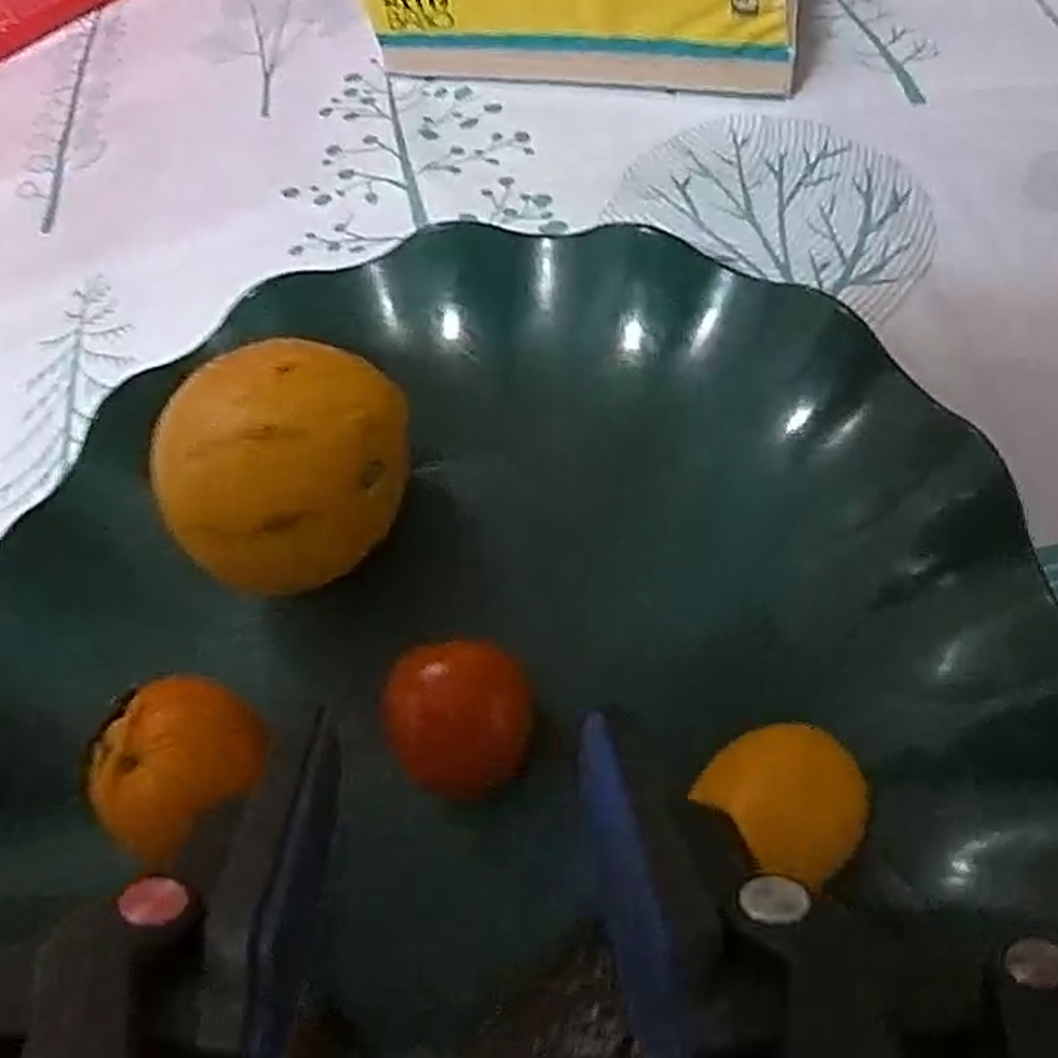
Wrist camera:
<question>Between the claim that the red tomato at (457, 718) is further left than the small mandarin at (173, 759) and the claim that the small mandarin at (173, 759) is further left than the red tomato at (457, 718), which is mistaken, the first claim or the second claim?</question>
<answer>The first claim</answer>
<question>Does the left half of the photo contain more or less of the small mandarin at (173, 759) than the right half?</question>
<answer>More</answer>
